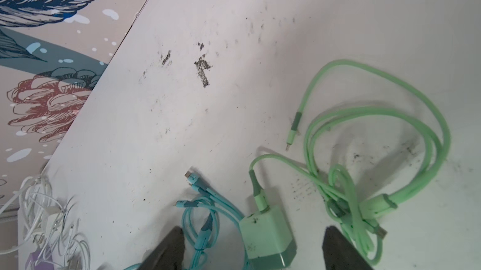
Operator: How far is the fingertip position from the mint-green two-prong plastic charger at pixel (267,240) (centimeters)? Format: JSON
Robot: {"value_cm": 11.0}
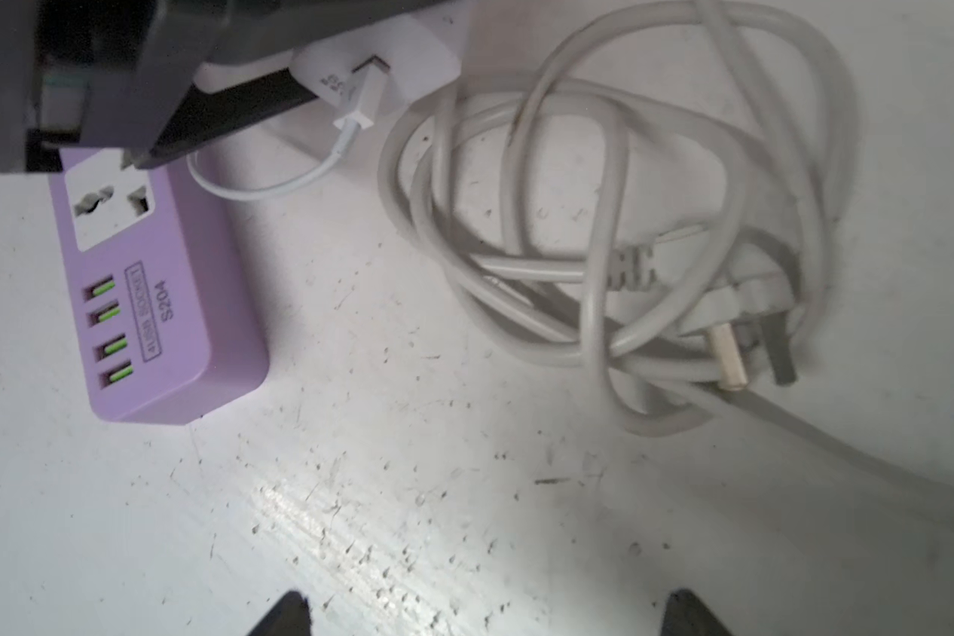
Operator: How far is the fingertip position from the purple power strip at pixel (161,304) (centimeters)? Format: JSON
Robot: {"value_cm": 14.9}
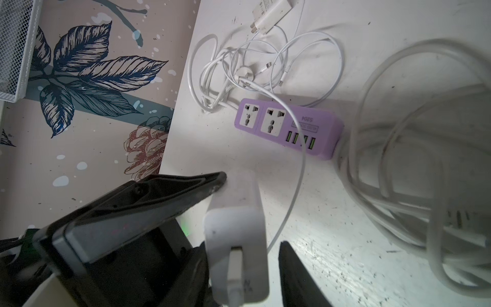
Operator: How far is the fingertip position from the white USB plug at pixel (236,265) (centimeters)? Format: JSON
Robot: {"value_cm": 2.1}
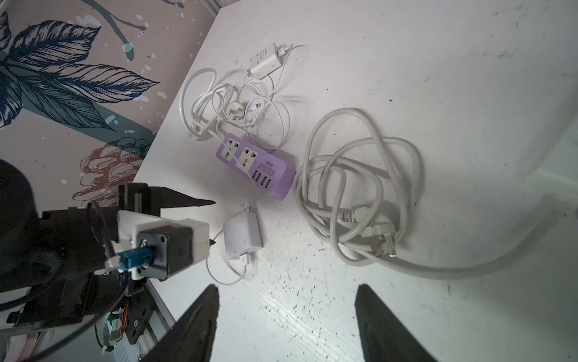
Operator: How far is the fingertip position from the plug (centimeters)? Format: JSON
Robot: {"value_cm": 19.8}
